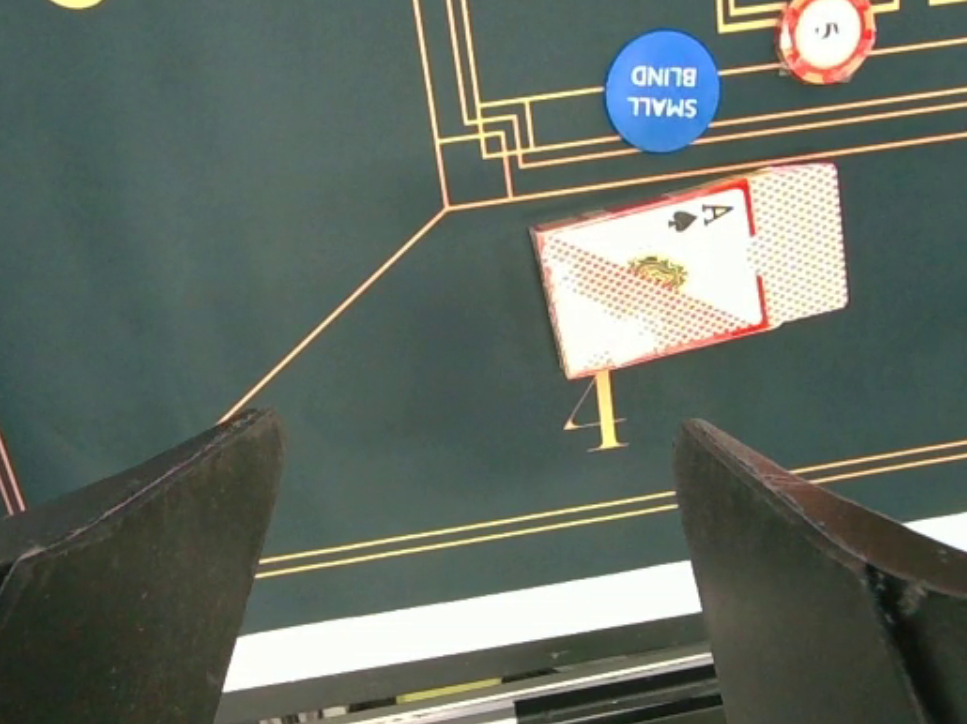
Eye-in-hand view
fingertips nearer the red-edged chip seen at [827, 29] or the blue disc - The blue disc
